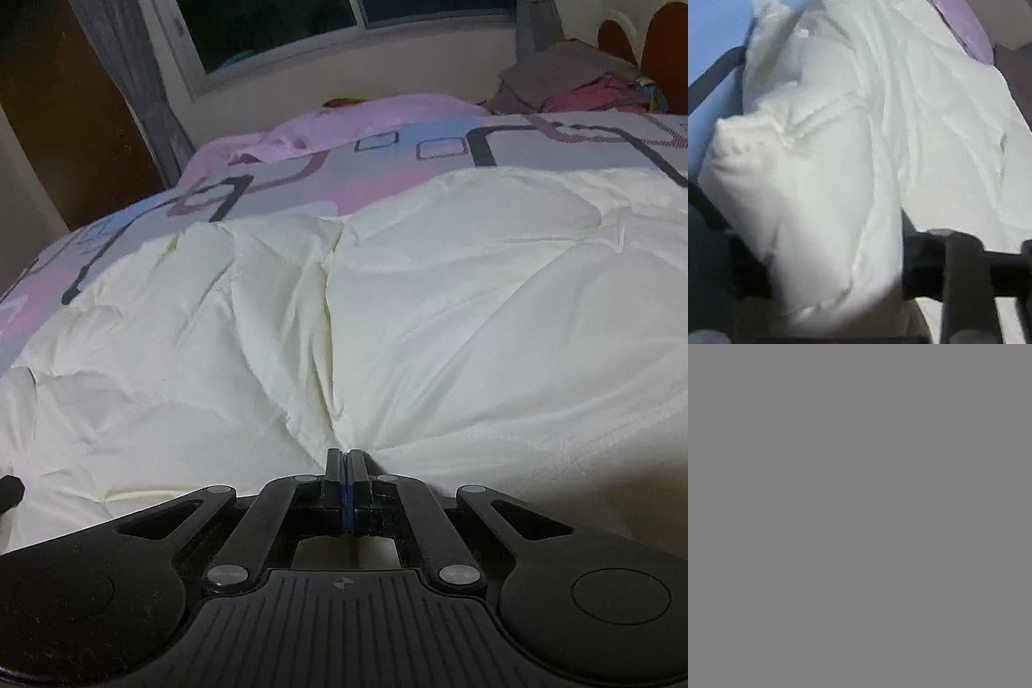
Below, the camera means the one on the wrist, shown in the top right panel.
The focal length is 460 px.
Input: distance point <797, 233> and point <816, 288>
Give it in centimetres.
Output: about 1.4 centimetres
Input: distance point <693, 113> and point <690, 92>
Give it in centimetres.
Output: about 1.1 centimetres
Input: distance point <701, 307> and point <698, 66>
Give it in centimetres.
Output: about 13.7 centimetres
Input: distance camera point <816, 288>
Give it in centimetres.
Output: about 10.3 centimetres
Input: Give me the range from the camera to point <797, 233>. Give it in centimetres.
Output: about 10.1 centimetres
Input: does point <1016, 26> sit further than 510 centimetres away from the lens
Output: no
